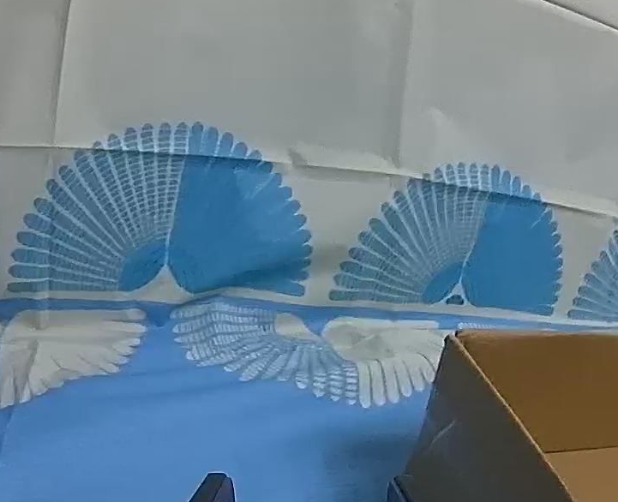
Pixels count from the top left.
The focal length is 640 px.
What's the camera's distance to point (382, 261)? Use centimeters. That's 62.1 centimeters.
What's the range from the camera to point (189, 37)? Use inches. 21.0 inches from the camera.
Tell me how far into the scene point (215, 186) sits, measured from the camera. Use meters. 0.566 meters.
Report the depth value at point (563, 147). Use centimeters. It's about 66.0 centimeters away.
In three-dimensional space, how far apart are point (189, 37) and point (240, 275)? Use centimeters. It comes to 22.3 centimeters.
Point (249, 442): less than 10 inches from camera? no
